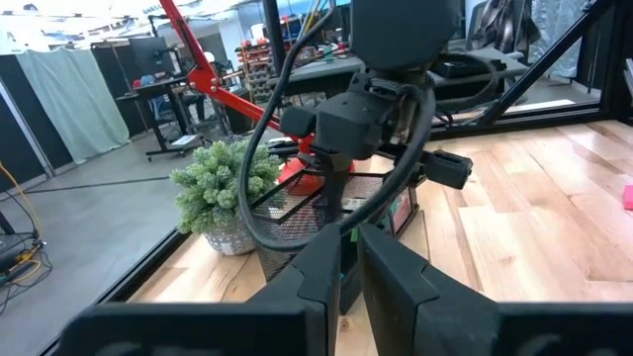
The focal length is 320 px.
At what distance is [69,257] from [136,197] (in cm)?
88.0

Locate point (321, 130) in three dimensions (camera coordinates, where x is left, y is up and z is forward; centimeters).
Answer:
(-0.2, 3.8, 25.6)

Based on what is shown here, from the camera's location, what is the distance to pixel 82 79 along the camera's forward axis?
401.9 centimetres

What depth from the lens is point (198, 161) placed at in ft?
1.350

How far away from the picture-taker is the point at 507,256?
0.344 m

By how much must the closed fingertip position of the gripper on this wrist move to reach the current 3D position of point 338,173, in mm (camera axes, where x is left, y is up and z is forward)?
(-10, 24, 218)

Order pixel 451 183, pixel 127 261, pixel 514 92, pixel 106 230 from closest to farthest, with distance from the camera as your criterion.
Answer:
pixel 451 183 → pixel 514 92 → pixel 127 261 → pixel 106 230

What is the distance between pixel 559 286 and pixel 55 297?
234.6 centimetres

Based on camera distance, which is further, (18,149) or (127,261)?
(18,149)

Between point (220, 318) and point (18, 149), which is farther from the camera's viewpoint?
point (18, 149)

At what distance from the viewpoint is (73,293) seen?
1802 mm

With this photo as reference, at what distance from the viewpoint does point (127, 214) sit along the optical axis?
266.0cm

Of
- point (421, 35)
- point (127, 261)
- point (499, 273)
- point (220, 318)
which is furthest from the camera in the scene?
point (127, 261)

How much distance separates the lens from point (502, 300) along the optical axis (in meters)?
0.294

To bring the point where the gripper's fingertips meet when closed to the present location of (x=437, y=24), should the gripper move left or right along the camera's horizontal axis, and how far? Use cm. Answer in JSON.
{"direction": "right", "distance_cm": 6.3}

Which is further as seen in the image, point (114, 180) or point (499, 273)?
point (114, 180)

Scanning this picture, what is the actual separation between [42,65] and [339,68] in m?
4.263

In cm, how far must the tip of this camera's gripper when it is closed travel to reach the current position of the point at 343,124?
14.5

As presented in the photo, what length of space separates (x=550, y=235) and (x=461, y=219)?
9.8cm

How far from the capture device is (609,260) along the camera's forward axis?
0.312 meters

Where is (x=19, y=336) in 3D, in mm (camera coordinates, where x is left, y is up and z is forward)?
(1464, -774, 1557)

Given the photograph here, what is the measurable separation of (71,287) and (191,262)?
1965 millimetres

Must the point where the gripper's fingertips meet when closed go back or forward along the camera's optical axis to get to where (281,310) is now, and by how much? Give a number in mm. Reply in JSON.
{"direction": "back", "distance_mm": 75}

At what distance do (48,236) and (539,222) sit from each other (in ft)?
10.722

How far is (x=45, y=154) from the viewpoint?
3.766 m

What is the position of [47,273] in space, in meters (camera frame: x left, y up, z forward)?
(1.747, -0.613, 2.043)

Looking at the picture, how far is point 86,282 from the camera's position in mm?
1871
